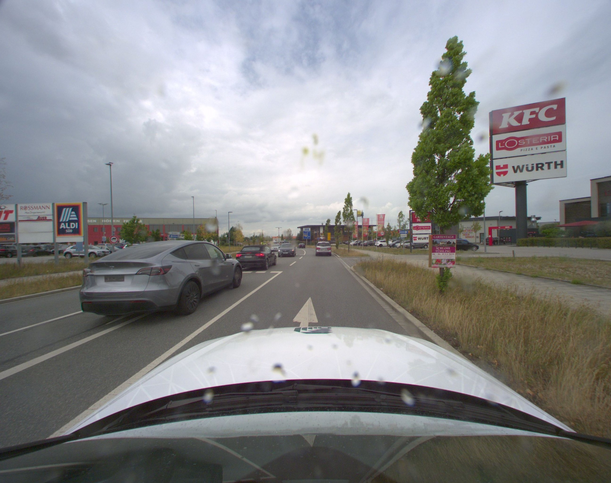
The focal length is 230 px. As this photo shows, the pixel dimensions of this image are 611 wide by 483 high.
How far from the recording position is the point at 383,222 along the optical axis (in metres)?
41.5

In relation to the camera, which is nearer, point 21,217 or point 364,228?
point 21,217

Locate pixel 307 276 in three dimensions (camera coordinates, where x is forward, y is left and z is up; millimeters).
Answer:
(10252, 128, -1588)

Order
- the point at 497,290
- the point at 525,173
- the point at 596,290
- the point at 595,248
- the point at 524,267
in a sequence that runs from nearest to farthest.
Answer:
1. the point at 497,290
2. the point at 596,290
3. the point at 524,267
4. the point at 595,248
5. the point at 525,173

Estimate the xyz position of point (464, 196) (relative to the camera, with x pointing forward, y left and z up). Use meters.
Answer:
(5.25, -3.55, 1.00)

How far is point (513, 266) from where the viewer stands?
449 inches

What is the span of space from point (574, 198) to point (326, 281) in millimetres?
50140

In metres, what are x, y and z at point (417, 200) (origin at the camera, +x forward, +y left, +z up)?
(5.88, -2.77, 1.01)

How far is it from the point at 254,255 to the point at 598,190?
169ft

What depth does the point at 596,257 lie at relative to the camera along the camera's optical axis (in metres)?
15.9

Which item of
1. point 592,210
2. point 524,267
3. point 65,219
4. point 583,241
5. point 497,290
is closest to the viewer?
point 497,290

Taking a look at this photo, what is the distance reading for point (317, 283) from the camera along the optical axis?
27.5 feet

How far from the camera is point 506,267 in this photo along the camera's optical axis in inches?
412

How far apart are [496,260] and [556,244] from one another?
24983 millimetres

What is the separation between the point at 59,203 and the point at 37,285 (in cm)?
1193

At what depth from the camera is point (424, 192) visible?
570 centimetres

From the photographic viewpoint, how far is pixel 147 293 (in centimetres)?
418

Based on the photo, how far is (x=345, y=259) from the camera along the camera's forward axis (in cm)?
1939

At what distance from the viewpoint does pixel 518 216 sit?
33435 millimetres

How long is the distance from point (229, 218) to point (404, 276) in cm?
3718

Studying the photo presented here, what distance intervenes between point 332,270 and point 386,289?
5.95 m

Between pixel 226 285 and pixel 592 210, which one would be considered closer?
pixel 226 285

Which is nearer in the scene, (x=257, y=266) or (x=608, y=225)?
(x=257, y=266)
